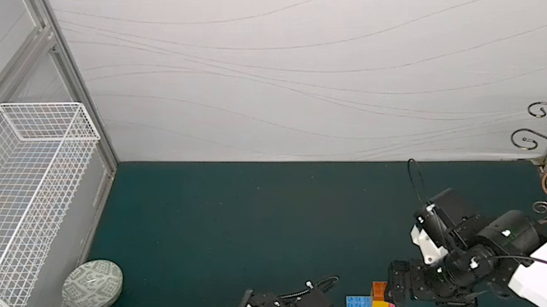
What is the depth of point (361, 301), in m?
0.912
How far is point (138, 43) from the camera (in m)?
0.997
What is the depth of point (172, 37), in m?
0.990
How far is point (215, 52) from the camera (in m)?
1.007
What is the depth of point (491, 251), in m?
0.526
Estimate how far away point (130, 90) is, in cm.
109.7
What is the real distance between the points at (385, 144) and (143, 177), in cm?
64.5
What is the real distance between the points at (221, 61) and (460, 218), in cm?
69.4
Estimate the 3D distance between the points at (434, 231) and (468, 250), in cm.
7.1
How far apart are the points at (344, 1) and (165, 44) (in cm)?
39.7
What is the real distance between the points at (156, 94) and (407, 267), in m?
0.748
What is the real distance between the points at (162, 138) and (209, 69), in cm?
24.8
